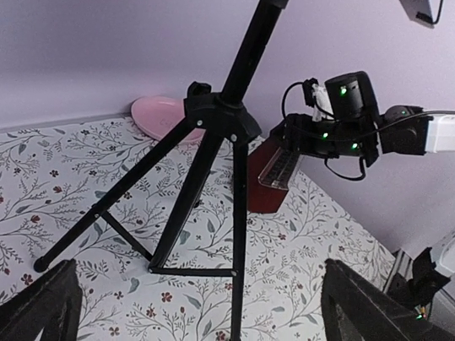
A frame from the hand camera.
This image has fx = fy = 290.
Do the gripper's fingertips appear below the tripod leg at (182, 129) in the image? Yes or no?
yes
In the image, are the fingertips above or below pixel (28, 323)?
above
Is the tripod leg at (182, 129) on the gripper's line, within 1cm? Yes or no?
no
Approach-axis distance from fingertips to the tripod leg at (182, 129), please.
161mm
